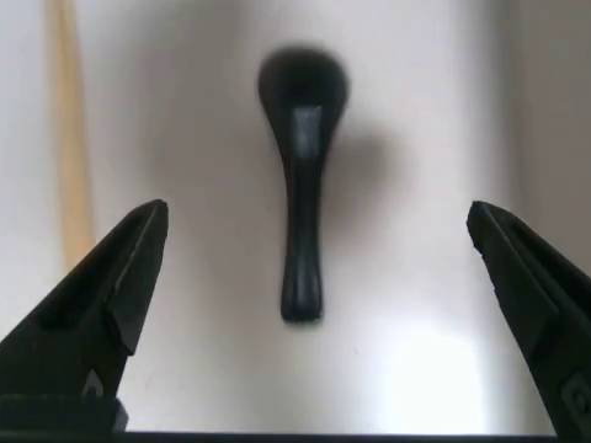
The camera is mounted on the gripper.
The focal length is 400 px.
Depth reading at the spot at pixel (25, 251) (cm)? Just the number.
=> 21.7
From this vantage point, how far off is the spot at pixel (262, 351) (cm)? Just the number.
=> 22.9
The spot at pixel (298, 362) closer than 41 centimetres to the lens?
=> yes
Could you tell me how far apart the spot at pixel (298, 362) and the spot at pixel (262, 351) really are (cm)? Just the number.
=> 2.1
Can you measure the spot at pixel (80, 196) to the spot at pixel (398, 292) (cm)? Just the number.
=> 18.5
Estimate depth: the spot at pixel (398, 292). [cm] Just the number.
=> 22.9
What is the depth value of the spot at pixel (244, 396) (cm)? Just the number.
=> 22.9
